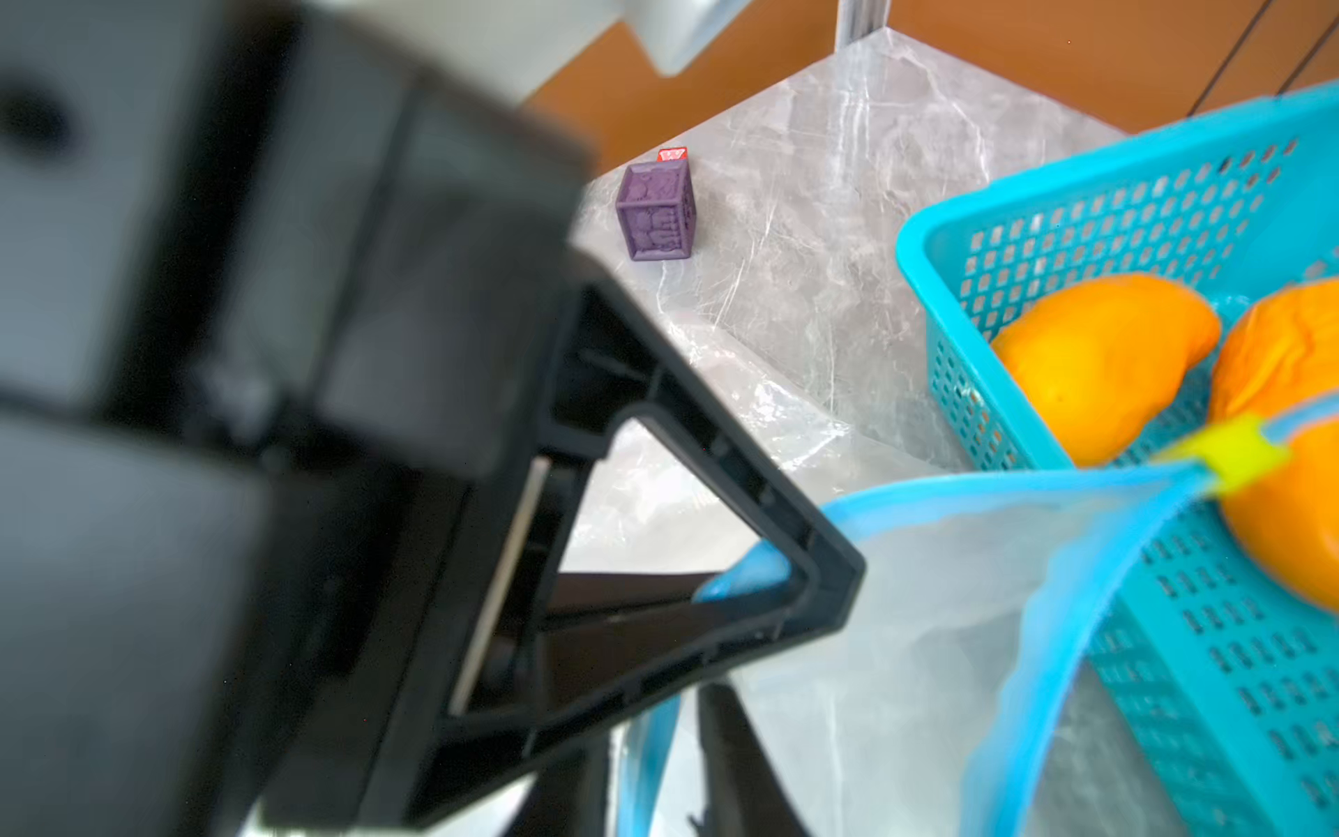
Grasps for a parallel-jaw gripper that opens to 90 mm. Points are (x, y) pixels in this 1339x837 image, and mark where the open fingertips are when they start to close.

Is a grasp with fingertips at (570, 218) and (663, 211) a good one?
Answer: No

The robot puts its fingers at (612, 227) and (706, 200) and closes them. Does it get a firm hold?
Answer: Yes

